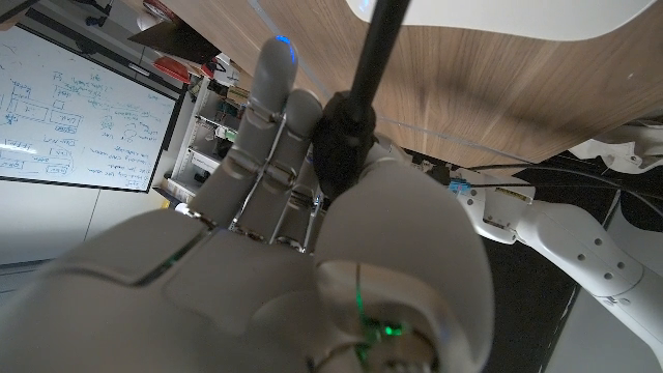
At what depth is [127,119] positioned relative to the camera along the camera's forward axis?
161.4cm

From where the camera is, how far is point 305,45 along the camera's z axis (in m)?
0.380

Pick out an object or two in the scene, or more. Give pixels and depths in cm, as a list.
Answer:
- paper plate [518,13]: 17.2 cm

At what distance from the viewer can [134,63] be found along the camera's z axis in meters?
1.569

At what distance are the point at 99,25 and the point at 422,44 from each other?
2070mm

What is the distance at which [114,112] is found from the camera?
1540mm

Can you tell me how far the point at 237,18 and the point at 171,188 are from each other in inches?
83.94

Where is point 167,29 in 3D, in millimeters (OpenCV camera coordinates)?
(-468, -440, 673)

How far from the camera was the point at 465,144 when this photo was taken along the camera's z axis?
1.682 ft

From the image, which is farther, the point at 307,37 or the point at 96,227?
the point at 96,227

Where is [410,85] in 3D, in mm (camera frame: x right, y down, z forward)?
(134, -158, 368)

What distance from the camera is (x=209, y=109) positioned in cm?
214.9

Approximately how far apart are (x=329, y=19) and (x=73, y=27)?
6.252 feet

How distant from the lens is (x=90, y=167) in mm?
1534

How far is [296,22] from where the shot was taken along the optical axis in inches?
12.85

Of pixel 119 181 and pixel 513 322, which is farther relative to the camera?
pixel 119 181

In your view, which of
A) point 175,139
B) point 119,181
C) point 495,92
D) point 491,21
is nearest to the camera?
point 491,21

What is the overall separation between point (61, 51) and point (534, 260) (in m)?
3.042
